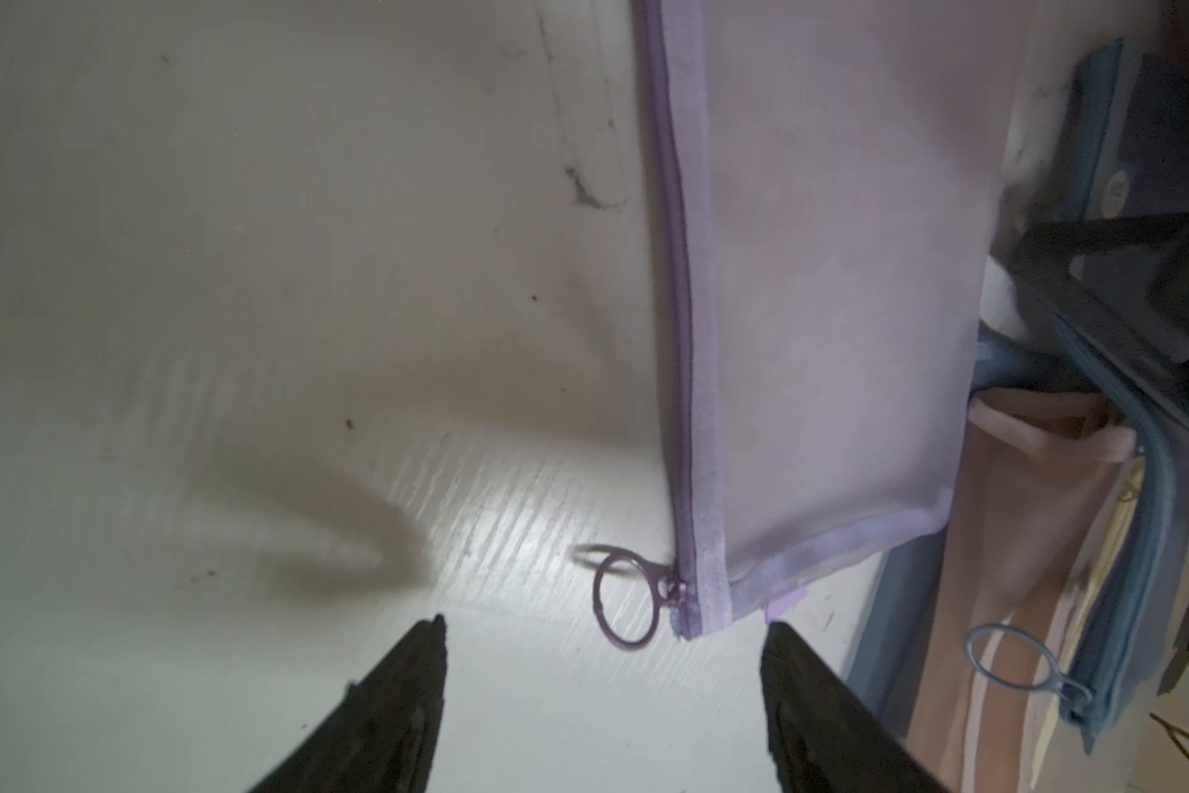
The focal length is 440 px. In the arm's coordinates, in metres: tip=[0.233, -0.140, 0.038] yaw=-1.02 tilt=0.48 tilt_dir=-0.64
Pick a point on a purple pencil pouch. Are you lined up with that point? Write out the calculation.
Purple pencil pouch: at (832, 111)
Spot straight below the gripper: (553, 557)
Offset right in the image ~ 0.075 m
Offset up in the image ~ 0.108 m
Image right, in the arm's axes = (cos(yaw), sin(yaw)) = (cos(-1.02), sin(-1.02)) = (0.523, -0.852)
Image up, in the arm's axes = (-sin(yaw), cos(yaw)) = (0.852, 0.523)
Move = offset right * image right + offset up * image up = 0.075 * (0.523, -0.852) + 0.108 * (0.852, 0.523) = (0.131, -0.007) m
New position = tip + move = (0.233, -0.140) + (0.131, -0.007) = (0.364, -0.147) m
Length of the move = sqrt(0.131**2 + (-0.007)**2) = 0.131 m
Lined up (within 0.02 m)? 0.131 >= 0.02, so no
